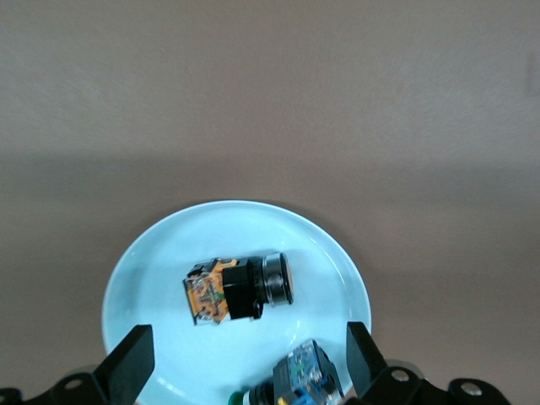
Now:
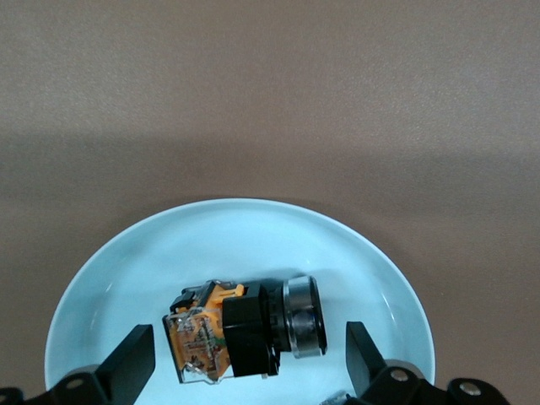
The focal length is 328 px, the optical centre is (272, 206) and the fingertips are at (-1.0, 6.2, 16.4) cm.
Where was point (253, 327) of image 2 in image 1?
[243, 286]
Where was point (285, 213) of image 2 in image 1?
[266, 211]
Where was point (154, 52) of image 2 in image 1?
[174, 102]
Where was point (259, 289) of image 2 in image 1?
[247, 261]
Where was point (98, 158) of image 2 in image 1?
[135, 174]
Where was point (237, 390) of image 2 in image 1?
[233, 329]
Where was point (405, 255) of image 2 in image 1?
[350, 238]
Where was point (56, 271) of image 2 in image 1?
[107, 254]
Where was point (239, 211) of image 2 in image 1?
[233, 209]
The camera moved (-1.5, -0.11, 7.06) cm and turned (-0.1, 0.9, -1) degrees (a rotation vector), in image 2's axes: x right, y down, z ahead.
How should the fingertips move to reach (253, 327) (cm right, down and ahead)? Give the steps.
In image 1: (243, 286)
Lens distortion: small
Corrected for the turn = (243, 286) rotated by (0.1, -0.9, 1) degrees = (236, 285)
Disparity in y = 285 - 327 = -42 px
Pixels from centre = 285 - 206 = 79 px
Depth = (focal length · move down - pixels from centre · move ahead) / disparity = (328 · (-0.11) - 79 · 7.06) / (-42) = (-36.08 - 557.74) / (-42) = -593.82 / (-42) = 14.1 cm
Right of the camera = (x - centre x) · depth / focal length = (253 - 272) · 14.1 / 328 = -0.8 cm
Down from the camera = (y - centre y) · depth / focal length = (327 - 206) · 14.1 / 328 = 5.2 cm
From the fingertips = (right, down, depth) - fingertips = (-0.8, 5.2, 14.1) - (-1.0, 6.2, 16.4) = (0.2, -1.0, -2.3) cm
Between the fingers? maybe
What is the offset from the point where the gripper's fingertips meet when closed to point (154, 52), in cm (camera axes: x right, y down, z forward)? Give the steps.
In image 1: (174, 102)
Lens distortion: small
Corrected for the turn = (174, 102) rotated by (0.1, -0.9, 1) degrees = (170, 99)
Disparity in y = 99 - 52 = 47 px
Pixels from centre = 99 - 206 = -107 px
Depth = (focal length · move down - pixels from centre · move ahead) / disparity = (328 · (-0.11) - (-107) · 7.06) / 47 = (-36.08 - (-755.42)) / 47 = 719.34 / 47 = 15.3 cm
Right of the camera = (x - centre x) · depth / focal length = (154 - 272) · 15.3 / 328 = -5.5 cm
Down from the camera = (y - centre y) · depth / focal length = (52 - 206) · 15.3 / 328 = -7.2 cm
From the fingertips = (right, down, depth) - fingertips = (-5.5, -7.2, 15.3) - (-1.0, 6.2, 16.4) = (-4.5, -13.4, -1.1) cm
Between the fingers? no
